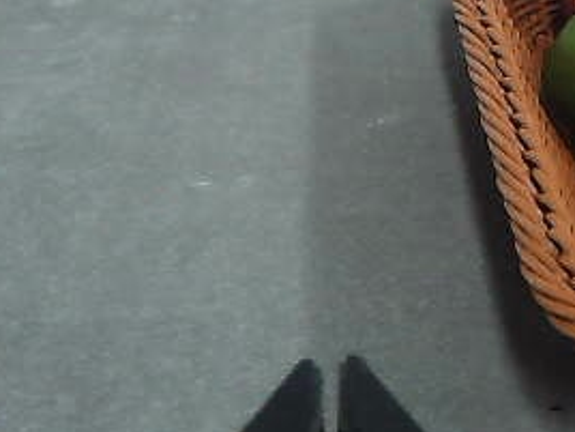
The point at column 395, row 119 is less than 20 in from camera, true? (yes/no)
yes
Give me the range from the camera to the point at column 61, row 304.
I'd say 32.5 cm.
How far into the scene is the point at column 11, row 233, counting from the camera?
I'd say 36.0 cm.
